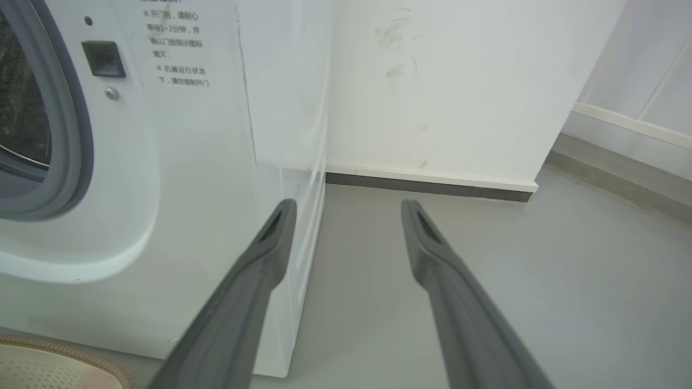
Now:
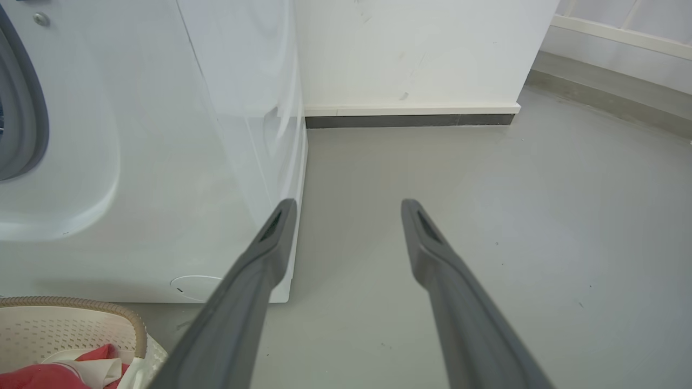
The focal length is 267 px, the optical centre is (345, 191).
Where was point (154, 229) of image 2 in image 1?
[168, 286]
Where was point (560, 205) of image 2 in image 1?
[580, 294]
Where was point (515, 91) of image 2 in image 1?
[533, 170]
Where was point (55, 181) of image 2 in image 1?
[82, 226]
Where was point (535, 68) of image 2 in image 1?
[554, 149]
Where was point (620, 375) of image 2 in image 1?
out of view
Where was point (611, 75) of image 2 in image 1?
[628, 162]
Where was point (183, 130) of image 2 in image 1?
[223, 205]
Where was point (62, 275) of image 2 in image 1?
[62, 313]
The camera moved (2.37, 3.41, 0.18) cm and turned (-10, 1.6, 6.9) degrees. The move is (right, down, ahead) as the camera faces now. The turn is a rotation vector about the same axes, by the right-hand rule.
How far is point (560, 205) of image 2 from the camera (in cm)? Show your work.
In image 1: (580, 294)
Lens distortion: too large to triangulate
Depth ≈ 66.0 cm
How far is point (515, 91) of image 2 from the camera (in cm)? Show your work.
In image 1: (533, 170)
Lens distortion: small
Corrected for the turn = (533, 170) rotated by (10, -1.6, -6.9) degrees = (522, 100)
Disparity in y = 100 - 91 = 9 px, too small to triangulate
Depth ≈ 82.0 cm
